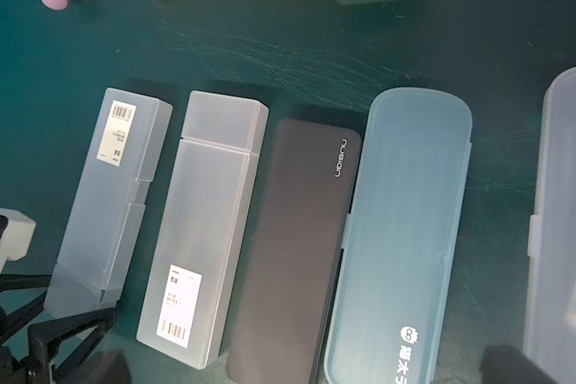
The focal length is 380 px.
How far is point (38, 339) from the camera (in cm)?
27.9
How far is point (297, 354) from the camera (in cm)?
28.1
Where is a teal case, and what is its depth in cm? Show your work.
Position in the image: (400, 236)
Endpoints: (343, 243), (452, 260)
Size in the image = sqrt((452 - 343)**2 + (260 - 243)**2) = 110 px
Real size ~ 7.6 cm
Depth = focal length * real size / size in the image = 380 * 7.6 / 110 = 26.3 cm
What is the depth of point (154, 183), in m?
0.376
